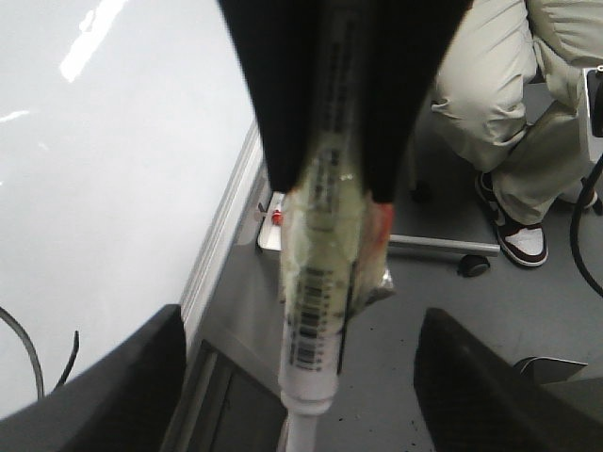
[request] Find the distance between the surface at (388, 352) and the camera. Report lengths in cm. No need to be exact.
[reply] 110 cm from the camera.
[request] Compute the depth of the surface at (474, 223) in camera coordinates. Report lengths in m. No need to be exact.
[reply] 1.24 m.
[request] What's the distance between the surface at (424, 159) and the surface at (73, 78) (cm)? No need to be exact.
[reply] Somewhere around 121 cm.
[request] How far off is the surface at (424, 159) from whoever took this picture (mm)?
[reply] It's roughly 1381 mm from the lens.
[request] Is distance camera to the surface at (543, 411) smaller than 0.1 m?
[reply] Yes
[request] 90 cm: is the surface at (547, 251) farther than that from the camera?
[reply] Yes
